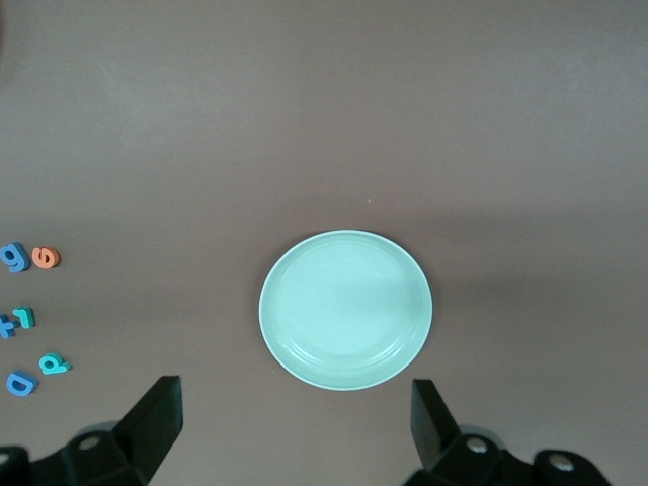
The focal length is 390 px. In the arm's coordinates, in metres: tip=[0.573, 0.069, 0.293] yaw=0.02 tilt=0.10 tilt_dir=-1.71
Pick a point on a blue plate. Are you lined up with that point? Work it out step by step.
Blue plate: at (345, 306)
Where the gripper would land: (318, 242)
Error right in the picture ~ 0.030 m
Error up in the picture ~ -0.081 m
Picture right, in the arm's axes = (cos(yaw), sin(yaw)) = (cos(0.02), sin(0.02)) = (1.000, 0.020)
Picture up, in the arm's axes = (-sin(yaw), cos(yaw)) = (-0.020, 1.000)
Move = error right * picture right + error up * picture up = 0.030 * (1.000, 0.020) + (-0.081) * (-0.020, 1.000) = (0.032, -0.080) m
Target = tip + move = (0.573, 0.069) + (0.032, -0.080) = (0.605, -0.011) m
Distance to move = sqrt(0.032**2 + (-0.080)**2) = 0.086 m
Lined up (within 0.02 m)? 0.086 >= 0.02, so no
